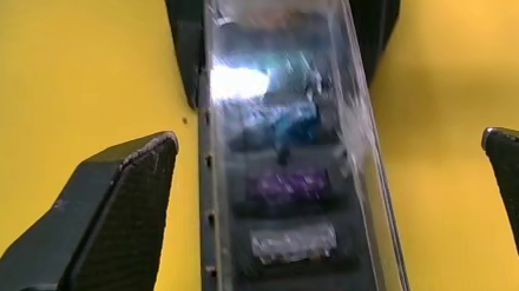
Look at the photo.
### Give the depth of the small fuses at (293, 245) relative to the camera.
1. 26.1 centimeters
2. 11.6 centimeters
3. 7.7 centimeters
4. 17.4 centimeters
2.

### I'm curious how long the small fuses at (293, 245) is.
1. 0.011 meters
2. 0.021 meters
2.

